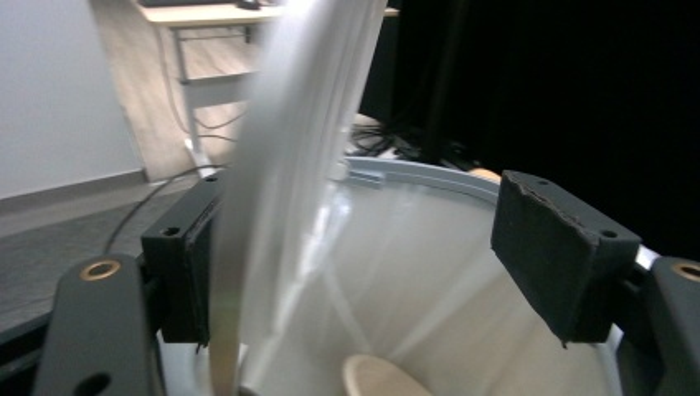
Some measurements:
The direct distance between the surface at (610, 235) and the surface at (129, 70) works out to 3296 mm.
The surface at (610, 235) and the surface at (344, 195) differ in depth, and the closer of them is the surface at (610, 235).
The surface at (129, 70) appears at a camera distance of 2702 mm.
